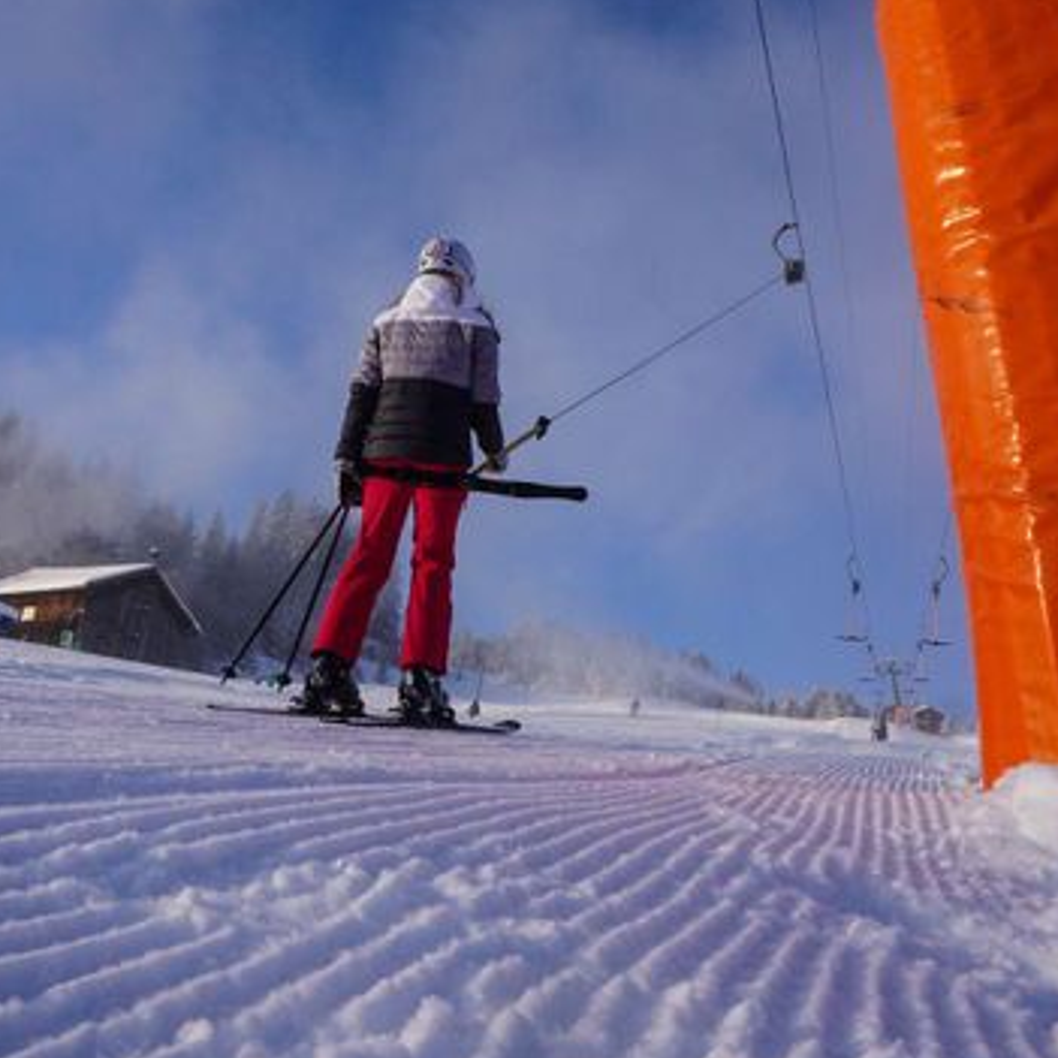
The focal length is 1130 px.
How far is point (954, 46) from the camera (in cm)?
347.6
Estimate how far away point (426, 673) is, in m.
4.164
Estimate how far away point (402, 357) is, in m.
4.365
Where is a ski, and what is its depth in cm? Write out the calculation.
Location: (372, 721)
Edges: (209, 706), (522, 727)
Apparent span = sqrt((522 - 209)**2 + (727 - 706)**2) = 314 px
Actual span ~ 111.4 cm
Distance = focal length * actual span / apparent span = 1130 * 111.4 / 314 = 400.9 cm
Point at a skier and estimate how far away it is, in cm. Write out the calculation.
Location: (408, 468)
Edges: (360, 709), (450, 239)
Apparent span = sqrt((450 - 360)**2 + (709 - 239)**2) = 479 px
Actual span ~ 182.3 cm
Distance = focal length * actual span / apparent span = 1130 * 182.3 / 479 = 430.1 cm
